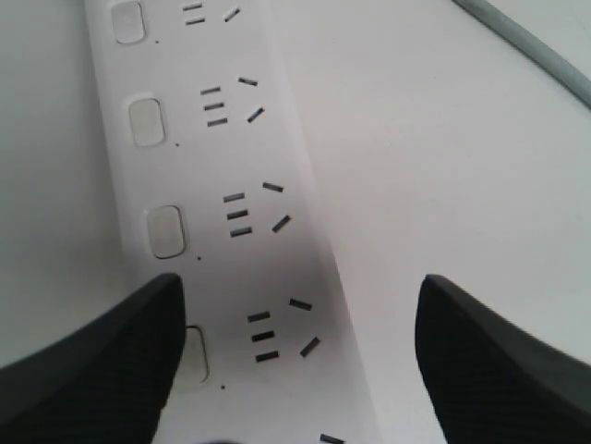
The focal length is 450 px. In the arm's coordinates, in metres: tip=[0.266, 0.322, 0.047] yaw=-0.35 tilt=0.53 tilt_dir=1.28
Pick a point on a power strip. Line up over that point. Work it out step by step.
Power strip: pixel (212, 171)
Spot straight below the gripper: (300, 322)
Error right in the image ~ -0.033 m
Error up in the image ~ 0.052 m
Image right, in the arm's axes = (cos(yaw), sin(yaw)) = (cos(-0.35), sin(-0.35)) = (0.939, -0.343)
Image up, in the arm's axes = (-sin(yaw), cos(yaw)) = (0.343, 0.939)
Move = error right * image right + error up * image up = -0.033 * (0.939, -0.343) + 0.052 * (0.343, 0.939) = (-0.013, 0.060) m
Target = tip + move = (0.266, 0.322) + (-0.013, 0.060) = (0.253, 0.382) m
Length of the move = sqrt((-0.013)**2 + 0.060**2) = 0.061 m
Already lined up (within 0.02 m)? 0.061 >= 0.02, so no
